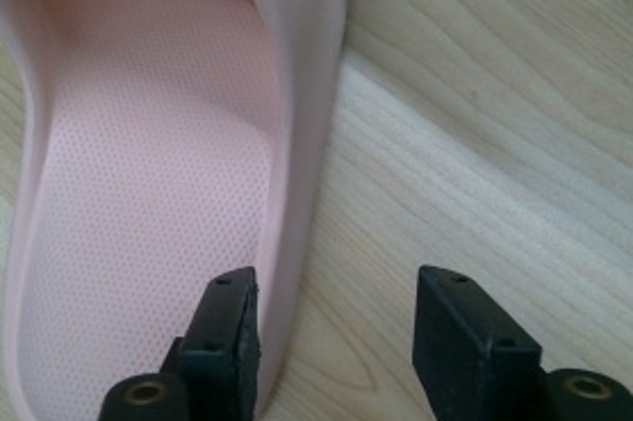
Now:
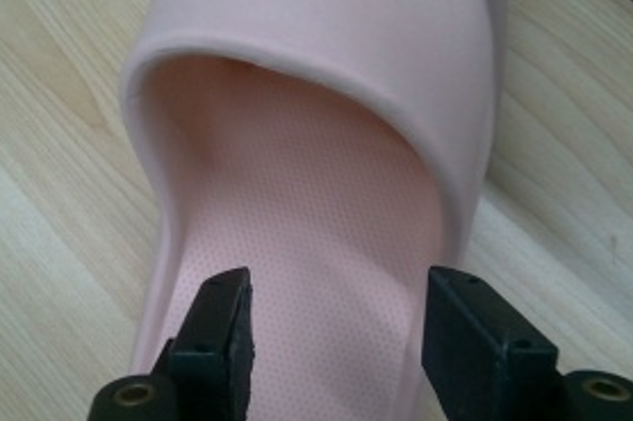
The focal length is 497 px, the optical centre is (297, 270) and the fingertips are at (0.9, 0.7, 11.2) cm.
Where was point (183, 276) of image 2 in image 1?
[50, 156]
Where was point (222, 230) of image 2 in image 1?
[91, 106]
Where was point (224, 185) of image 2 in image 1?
[88, 59]
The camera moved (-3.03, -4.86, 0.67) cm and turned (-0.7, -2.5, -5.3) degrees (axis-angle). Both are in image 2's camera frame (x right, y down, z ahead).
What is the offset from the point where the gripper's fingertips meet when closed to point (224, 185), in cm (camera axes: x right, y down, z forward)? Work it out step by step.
Same point in image 1: (88, 59)
Lens distortion: small
Without the rotation = (88, 59) rotated by (0.7, 2.5, 5.3) degrees = (132, 38)
Parallax in y = 38 − 185 = -147 px
Pixels from centre = 38 − 270 = -232 px
Depth = (focal length × move down − pixels from centre × move ahead) / parallax = (497 × (-4.86) − (-232) × 0.67) / (-147) = (-2415.42 − (-155.44)) / (-147) = -2259.98 / (-147) = 15.4 cm
Right of the camera = (x − centre x) × depth / focal length = (224 − 297) × 15.4 / 497 = -2.3 cm
Down from the camera = (y − centre y) × depth / focal length = (185 − 270) × 15.4 / 497 = -2.6 cm
Offset = (right, down, depth) − fingertips = (-2.3, -2.6, 15.4) − (0.9, 0.7, 11.2) = (-3.2, -3.3, 4.2) cm
Between the fingers? no
